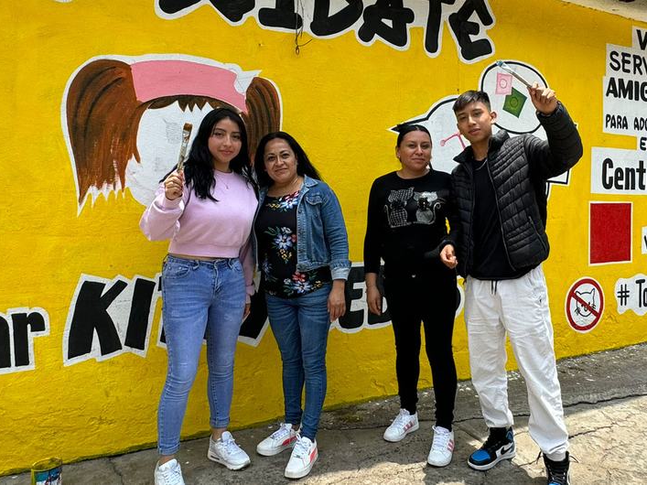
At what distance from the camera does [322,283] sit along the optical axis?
105 inches

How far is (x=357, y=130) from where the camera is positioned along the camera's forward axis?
345 centimetres

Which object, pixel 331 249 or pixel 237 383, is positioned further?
pixel 237 383

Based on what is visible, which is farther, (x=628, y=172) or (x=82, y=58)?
(x=628, y=172)

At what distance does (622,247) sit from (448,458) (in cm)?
288

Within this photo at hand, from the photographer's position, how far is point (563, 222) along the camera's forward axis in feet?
13.7

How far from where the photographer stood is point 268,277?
8.88 feet

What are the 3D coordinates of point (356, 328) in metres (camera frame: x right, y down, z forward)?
(0.22, 0.56, 3.48)

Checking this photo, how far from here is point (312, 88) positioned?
331 centimetres

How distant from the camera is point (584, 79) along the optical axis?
4.26 m

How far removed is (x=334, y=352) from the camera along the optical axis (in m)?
3.43

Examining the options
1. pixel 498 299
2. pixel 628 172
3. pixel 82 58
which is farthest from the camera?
pixel 628 172

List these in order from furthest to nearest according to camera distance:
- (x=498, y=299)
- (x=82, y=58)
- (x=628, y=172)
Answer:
(x=628, y=172) > (x=82, y=58) > (x=498, y=299)

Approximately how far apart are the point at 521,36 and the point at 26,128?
11.2ft

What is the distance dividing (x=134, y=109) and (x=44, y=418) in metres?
1.66

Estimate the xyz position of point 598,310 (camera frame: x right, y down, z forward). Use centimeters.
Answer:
(236, 58, 437)

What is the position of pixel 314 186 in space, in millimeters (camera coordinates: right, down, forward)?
(-40, -282, 2675)

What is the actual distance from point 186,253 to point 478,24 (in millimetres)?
2763

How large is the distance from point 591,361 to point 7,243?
13.5ft

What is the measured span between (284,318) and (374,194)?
2.60 feet

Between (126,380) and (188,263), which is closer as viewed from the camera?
(188,263)

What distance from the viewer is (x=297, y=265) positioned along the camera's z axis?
8.57 feet

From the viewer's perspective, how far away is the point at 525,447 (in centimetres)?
277
